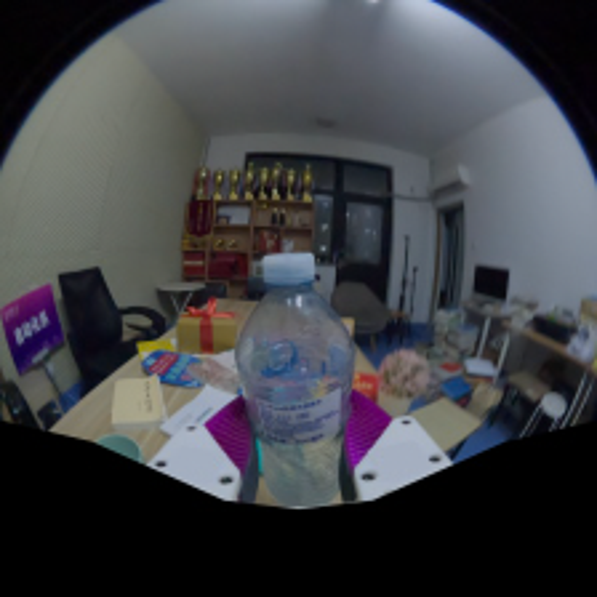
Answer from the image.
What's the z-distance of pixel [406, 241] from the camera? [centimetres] 341.0 centimetres
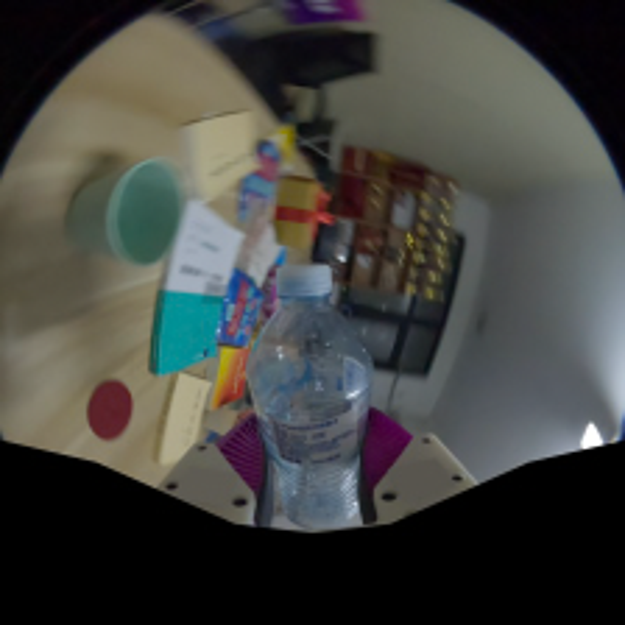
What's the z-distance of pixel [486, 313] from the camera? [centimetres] 276.7 centimetres
